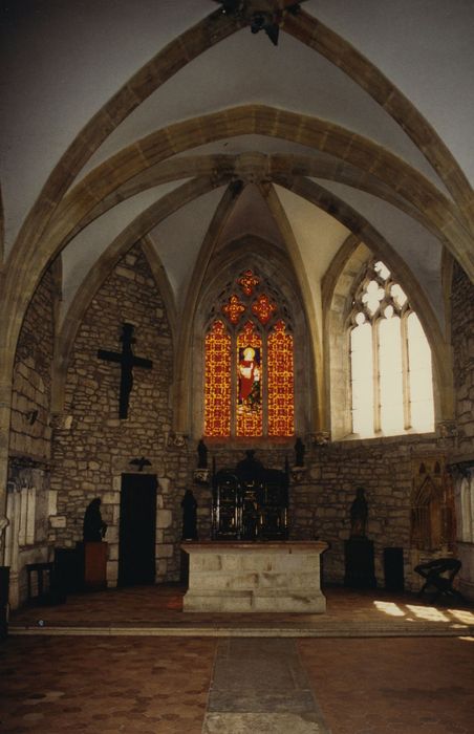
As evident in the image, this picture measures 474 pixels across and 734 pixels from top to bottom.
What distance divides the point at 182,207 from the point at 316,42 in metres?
4.82

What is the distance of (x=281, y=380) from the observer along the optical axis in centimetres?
1396

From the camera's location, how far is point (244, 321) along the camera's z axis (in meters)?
14.3

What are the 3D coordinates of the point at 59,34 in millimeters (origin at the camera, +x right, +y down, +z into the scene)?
(-1882, -3526, 7344)

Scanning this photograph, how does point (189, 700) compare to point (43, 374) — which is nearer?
point (189, 700)

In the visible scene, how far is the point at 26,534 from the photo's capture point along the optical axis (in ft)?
33.6

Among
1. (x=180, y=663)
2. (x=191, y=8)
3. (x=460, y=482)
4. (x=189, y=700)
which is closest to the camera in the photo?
(x=189, y=700)

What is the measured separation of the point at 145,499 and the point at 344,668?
6.87 meters

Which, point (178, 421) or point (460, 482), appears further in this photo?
point (178, 421)

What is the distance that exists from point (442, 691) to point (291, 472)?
7.80 metres

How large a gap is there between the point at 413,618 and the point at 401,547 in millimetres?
3076

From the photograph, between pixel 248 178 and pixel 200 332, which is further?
pixel 200 332

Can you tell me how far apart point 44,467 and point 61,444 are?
71cm

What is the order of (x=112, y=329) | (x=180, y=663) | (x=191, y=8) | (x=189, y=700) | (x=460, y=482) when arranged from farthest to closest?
1. (x=112, y=329)
2. (x=460, y=482)
3. (x=191, y=8)
4. (x=180, y=663)
5. (x=189, y=700)

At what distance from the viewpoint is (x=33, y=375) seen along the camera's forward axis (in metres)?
10.6

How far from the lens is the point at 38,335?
10961 millimetres

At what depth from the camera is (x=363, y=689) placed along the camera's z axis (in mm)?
5531

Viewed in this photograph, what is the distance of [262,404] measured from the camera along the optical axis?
13883 mm

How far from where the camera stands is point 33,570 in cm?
1026

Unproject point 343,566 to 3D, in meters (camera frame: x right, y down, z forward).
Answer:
(1.91, 3.59, 12.46)

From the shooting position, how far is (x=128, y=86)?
818 centimetres

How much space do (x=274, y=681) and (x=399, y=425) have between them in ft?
23.8

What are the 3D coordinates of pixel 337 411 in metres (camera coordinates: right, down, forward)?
(1.90, 0.85, 13.16)
